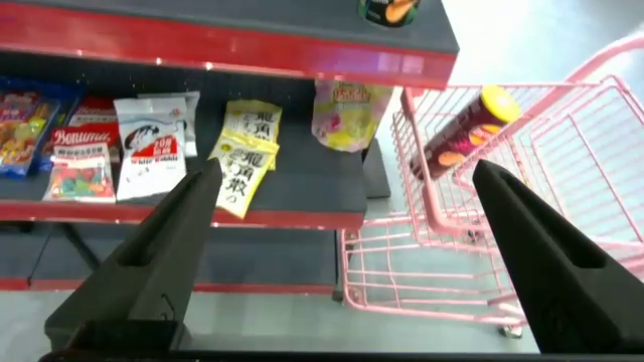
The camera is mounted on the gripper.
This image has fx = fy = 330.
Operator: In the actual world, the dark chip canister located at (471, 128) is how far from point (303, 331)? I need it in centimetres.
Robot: ~82 centimetres
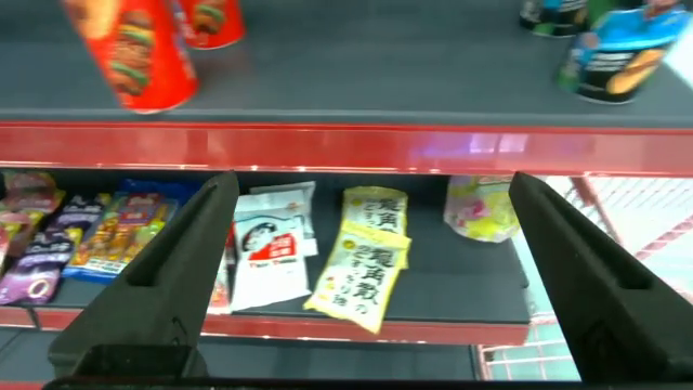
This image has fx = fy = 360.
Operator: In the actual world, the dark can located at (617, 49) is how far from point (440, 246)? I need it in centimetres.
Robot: ~48 centimetres
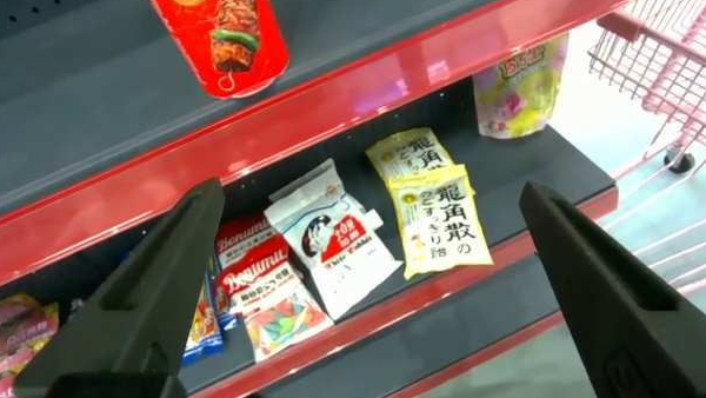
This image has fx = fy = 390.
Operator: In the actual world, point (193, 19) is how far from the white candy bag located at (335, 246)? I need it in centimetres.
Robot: ~44 centimetres
